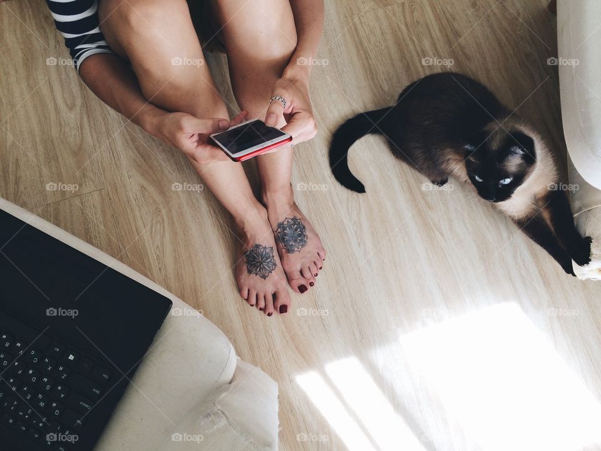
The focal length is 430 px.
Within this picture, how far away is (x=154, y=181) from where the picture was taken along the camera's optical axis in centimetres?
116

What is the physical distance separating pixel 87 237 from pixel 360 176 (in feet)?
2.44

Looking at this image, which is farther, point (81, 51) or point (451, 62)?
point (451, 62)

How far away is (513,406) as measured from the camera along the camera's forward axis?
1.03 m

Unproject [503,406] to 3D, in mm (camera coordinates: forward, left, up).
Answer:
(1036, -488, -435)

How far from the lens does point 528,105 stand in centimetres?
118

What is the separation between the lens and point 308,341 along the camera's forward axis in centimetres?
107

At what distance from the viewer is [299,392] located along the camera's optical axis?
3.43 ft

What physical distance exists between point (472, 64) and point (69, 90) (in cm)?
114

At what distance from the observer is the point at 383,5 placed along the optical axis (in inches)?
49.4

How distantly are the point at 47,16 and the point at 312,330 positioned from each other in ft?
3.87

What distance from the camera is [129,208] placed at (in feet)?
3.76

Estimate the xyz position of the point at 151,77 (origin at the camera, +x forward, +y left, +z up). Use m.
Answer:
(0.84, 0.29, 0.29)

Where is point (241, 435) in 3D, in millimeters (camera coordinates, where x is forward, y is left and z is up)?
(613, 84, -299)

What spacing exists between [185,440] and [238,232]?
58 centimetres

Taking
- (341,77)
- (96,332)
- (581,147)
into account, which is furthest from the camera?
(341,77)

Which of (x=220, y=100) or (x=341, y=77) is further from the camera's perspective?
(x=341, y=77)

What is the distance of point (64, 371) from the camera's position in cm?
63

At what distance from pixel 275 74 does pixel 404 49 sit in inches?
20.4

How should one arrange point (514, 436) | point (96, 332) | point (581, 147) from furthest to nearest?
point (514, 436) → point (581, 147) → point (96, 332)

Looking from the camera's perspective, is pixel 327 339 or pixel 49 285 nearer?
pixel 49 285

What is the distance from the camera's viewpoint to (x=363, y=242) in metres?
1.13

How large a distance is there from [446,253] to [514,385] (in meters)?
0.35
